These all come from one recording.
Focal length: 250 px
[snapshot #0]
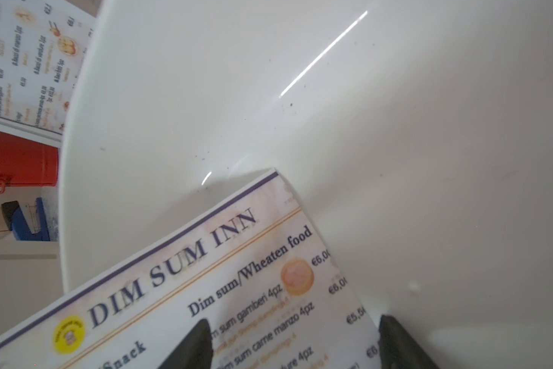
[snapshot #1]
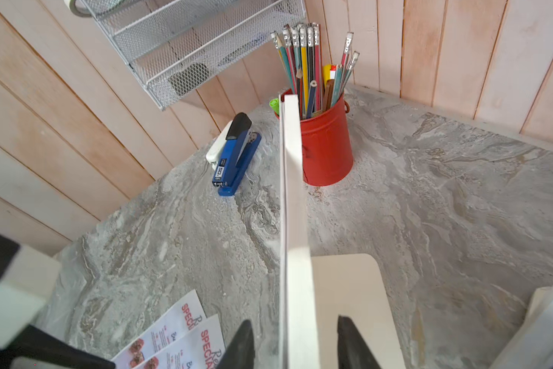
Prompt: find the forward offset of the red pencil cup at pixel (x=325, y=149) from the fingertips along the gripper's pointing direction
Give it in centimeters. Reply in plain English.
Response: 27.2 centimeters more.

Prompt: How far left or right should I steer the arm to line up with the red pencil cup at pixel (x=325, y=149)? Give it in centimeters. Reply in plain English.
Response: Probably 3.4 centimeters right.

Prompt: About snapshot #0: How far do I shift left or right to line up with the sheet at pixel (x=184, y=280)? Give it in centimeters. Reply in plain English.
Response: It's 5.0 centimeters left.

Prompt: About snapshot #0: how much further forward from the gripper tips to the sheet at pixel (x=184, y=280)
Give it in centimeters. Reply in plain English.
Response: 2.0 centimeters more.

